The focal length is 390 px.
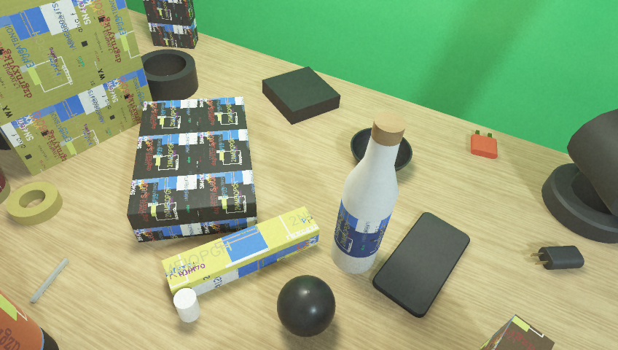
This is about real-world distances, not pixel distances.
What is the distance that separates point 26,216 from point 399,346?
0.500m

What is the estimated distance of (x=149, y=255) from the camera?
20.15 inches

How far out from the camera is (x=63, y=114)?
0.571m

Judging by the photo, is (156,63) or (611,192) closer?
(611,192)

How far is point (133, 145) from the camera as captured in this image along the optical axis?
0.646 metres

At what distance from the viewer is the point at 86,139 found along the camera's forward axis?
2.036 ft

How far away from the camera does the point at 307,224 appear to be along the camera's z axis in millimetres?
518

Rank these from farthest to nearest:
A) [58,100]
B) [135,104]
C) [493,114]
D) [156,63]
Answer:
[493,114] > [156,63] > [135,104] > [58,100]

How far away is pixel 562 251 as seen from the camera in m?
0.535

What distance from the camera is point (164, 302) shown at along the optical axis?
47.1cm

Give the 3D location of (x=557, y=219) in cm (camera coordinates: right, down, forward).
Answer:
(37.6, 6.8, 59.5)

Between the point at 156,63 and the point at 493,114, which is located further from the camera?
the point at 493,114

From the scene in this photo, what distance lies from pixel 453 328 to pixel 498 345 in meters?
0.103

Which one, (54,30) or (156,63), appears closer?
(54,30)

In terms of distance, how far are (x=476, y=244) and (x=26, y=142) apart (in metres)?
0.651

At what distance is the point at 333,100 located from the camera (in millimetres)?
728

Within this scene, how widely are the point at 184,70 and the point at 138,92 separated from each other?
0.104m

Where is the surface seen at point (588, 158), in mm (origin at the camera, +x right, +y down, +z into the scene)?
(391, -23, 552)

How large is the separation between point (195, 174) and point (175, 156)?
0.047 meters

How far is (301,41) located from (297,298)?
78.4 centimetres

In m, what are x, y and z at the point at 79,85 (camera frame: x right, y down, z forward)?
(-0.330, -0.128, 0.566)

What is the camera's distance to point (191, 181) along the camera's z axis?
522 millimetres

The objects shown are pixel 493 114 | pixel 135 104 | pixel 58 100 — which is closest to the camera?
pixel 58 100
